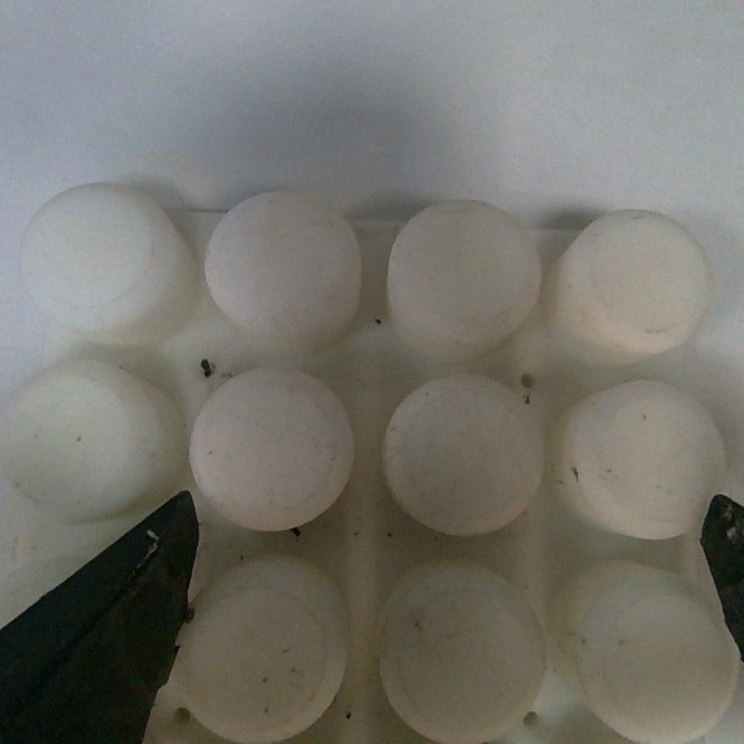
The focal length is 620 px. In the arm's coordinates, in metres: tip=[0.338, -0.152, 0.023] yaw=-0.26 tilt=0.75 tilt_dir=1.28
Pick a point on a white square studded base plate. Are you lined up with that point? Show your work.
White square studded base plate: pixel (368, 388)
Going straight down, the gripper lands at: (435, 517)
Error right in the picture: about -0.011 m
Error up in the picture: about 0.023 m
Picture right, in the arm's axes = (cos(yaw), sin(yaw)) = (cos(-0.26), sin(-0.26)) = (0.966, -0.257)
Picture up, in the arm's axes = (-sin(yaw), cos(yaw)) = (0.257, 0.966)
Move = error right * picture right + error up * picture up = -0.011 * (0.966, -0.257) + 0.023 * (0.257, 0.966) = (-0.005, 0.025) m
Target = tip + move = (0.338, -0.152) + (-0.005, 0.025) = (0.333, -0.127) m
Length of the move = sqrt((-0.005)^2 + 0.025^2) = 0.025 m
Lined up (within 0.02 m)? 0.025 >= 0.02, so no
